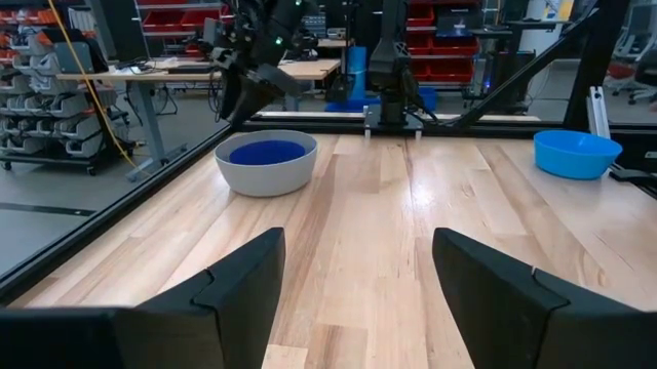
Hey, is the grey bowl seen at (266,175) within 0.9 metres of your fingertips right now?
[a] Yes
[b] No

a

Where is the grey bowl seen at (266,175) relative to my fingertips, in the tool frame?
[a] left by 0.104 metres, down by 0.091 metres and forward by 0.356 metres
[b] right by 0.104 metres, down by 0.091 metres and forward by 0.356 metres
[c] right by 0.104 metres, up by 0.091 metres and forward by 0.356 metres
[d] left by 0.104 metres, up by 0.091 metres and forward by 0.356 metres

a

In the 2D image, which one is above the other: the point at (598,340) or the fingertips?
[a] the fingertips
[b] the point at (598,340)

a

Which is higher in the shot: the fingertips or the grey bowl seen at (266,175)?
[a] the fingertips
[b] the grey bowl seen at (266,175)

b

